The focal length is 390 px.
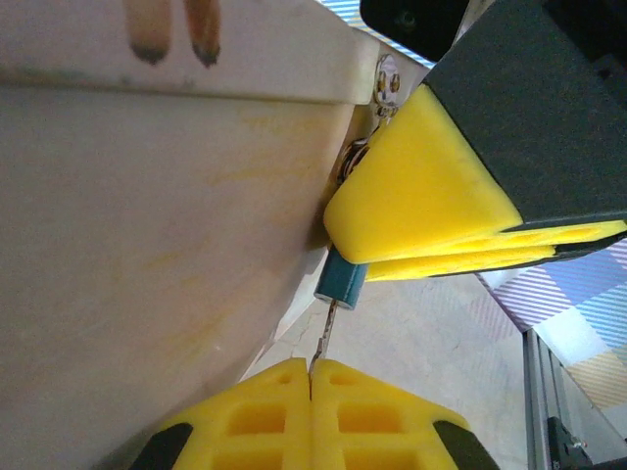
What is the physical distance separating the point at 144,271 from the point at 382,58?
0.231ft

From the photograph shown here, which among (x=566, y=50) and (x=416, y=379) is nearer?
(x=566, y=50)

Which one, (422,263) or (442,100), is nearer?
(442,100)

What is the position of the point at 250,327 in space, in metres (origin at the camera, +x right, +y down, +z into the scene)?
(-0.012, 0.019, 0.082)

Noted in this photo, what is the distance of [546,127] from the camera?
73mm

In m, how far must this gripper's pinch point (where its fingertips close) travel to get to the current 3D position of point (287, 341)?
0.156

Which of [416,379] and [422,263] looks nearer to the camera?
[422,263]

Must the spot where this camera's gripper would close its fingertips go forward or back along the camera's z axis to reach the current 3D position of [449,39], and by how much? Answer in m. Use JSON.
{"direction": "forward", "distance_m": 0.050}

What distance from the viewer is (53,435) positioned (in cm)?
4.4

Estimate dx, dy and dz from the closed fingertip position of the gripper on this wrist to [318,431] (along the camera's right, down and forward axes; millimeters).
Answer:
(1, -4, -31)

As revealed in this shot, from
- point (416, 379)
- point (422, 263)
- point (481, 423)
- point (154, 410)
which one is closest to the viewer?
point (154, 410)

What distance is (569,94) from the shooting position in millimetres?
73

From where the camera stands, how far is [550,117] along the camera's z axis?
7.3 centimetres

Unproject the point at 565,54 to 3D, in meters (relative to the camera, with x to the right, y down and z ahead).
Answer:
(0.050, -0.035, 0.073)

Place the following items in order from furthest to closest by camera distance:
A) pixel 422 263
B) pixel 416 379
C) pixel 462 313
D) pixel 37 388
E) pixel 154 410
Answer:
1. pixel 462 313
2. pixel 416 379
3. pixel 422 263
4. pixel 154 410
5. pixel 37 388

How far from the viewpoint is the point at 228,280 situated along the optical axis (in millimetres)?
67

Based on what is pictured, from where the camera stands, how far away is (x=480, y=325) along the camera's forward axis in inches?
19.40

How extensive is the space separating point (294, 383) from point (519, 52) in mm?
80

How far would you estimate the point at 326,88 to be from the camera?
69mm

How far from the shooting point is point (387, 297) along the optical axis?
371 mm

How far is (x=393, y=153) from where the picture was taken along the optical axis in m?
0.080

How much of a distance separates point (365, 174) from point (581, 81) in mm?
44

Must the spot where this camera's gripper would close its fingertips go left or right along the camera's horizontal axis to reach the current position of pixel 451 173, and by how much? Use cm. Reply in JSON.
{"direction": "right", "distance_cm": 2.7}

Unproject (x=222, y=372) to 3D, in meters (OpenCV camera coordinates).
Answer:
(-0.017, 0.028, 0.078)

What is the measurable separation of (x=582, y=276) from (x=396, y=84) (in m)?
0.669

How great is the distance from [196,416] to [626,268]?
28.46 inches

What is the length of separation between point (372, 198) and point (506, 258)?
0.047m
